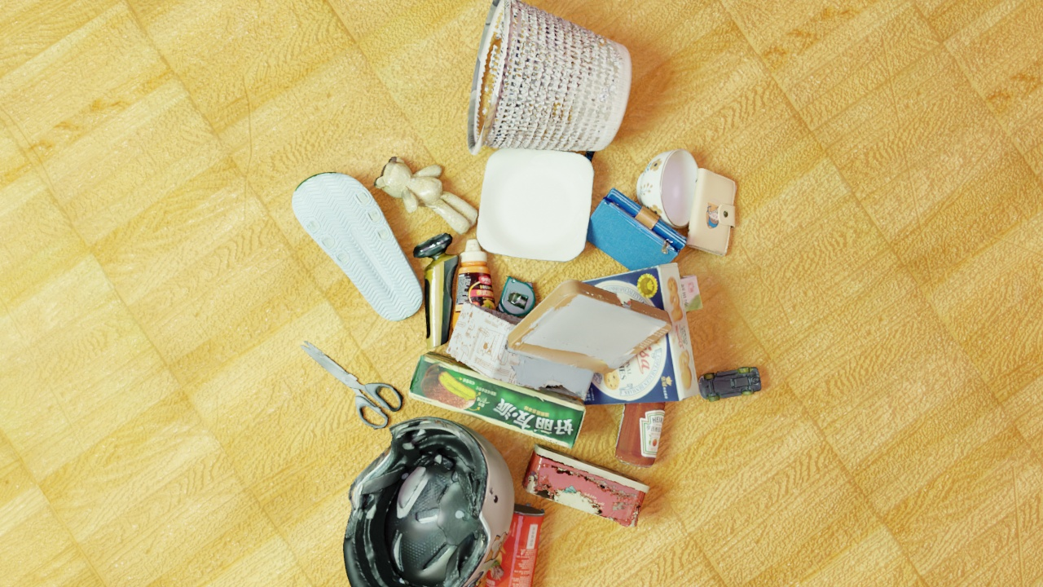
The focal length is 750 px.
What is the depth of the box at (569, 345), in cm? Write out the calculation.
Edge pixels: (490, 361), (671, 320)
Real size across the view ≈ 24.2 cm
Apparent size = √((671 - 490)² + (361 - 320)²) = 186 px
Depth = focal length · real size / apparent size = 750 · 24.2 / 186 = 97.6 cm
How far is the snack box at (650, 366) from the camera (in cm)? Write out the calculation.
Edge pixels: (642, 268), (641, 403)
Real size across the view ≈ 18.7 cm
Apparent size = √((642 - 641)² + (403 - 268)²) = 135 px
Depth = focal length · real size / apparent size = 750 · 18.7 / 135 = 103.9 cm
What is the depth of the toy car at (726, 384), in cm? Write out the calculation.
Edge pixels: (699, 388), (760, 378)
Real size across the view ≈ 9.2 cm
Apparent size = √((760 - 699)² + (388 - 378)²) = 62 px
Depth = focal length · real size / apparent size = 750 · 9.2 / 62 = 111.3 cm
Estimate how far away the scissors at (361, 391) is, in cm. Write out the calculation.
Edge pixels: (301, 347), (403, 400)
Real size across the view ≈ 16.9 cm
Apparent size = √((403 - 301)² + (400 - 347)²) = 115 px
Depth = focal length · real size / apparent size = 750 · 16.9 / 115 = 110.2 cm
